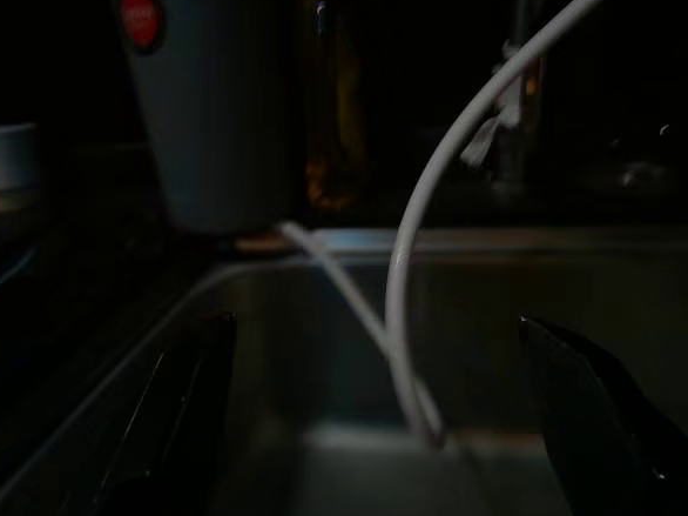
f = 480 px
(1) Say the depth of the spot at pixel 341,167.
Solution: About 0.423 m
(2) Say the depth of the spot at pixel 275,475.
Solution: About 0.415 m
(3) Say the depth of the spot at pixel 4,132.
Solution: About 0.470 m
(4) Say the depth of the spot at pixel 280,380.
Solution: About 0.423 m
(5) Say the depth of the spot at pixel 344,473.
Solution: About 0.422 m
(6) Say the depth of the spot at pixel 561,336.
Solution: About 0.094 m
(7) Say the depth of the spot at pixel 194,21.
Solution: About 0.319 m
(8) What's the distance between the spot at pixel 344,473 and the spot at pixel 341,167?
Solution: About 0.273 m
